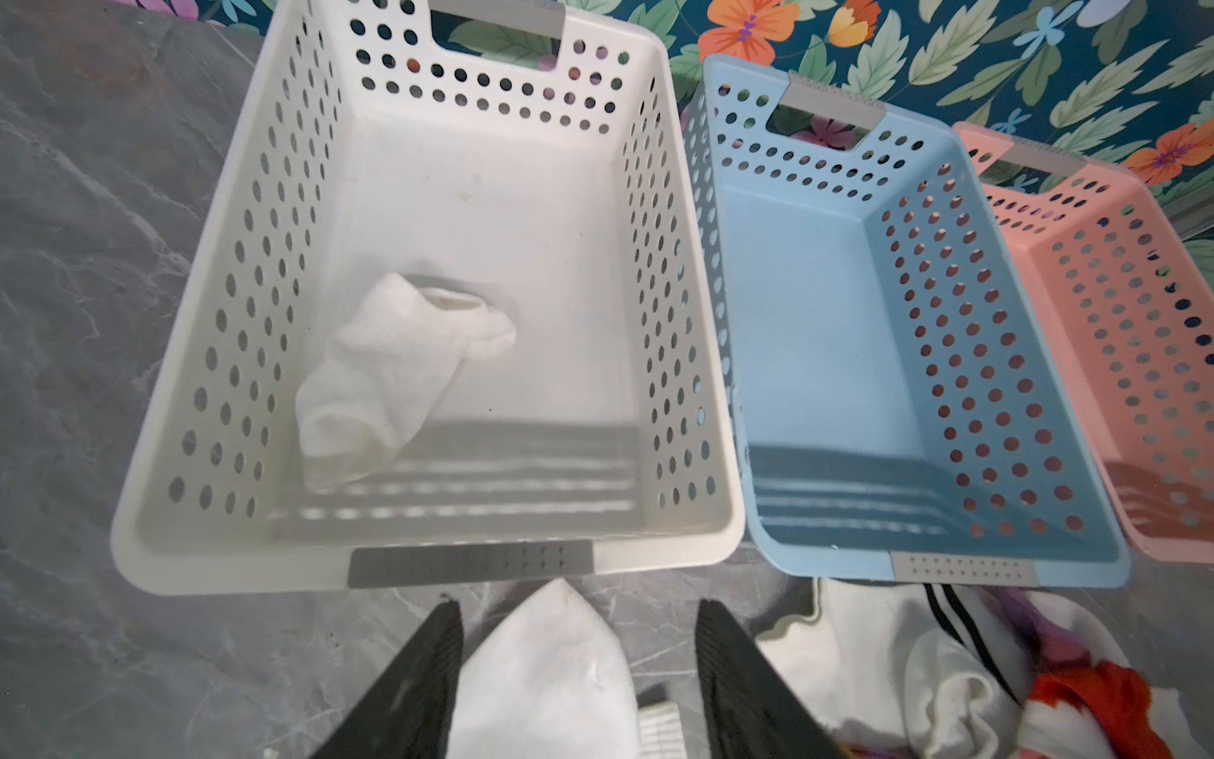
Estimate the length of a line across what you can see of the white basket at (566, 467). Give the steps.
True span ≈ 20.9 cm
Edges: (183, 299), (704, 279)
Span in the image = √((704 − 183)² + (299 − 279)²) = 521 px
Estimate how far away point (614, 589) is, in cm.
22.9
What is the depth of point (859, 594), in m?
0.258
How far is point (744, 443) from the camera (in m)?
0.181
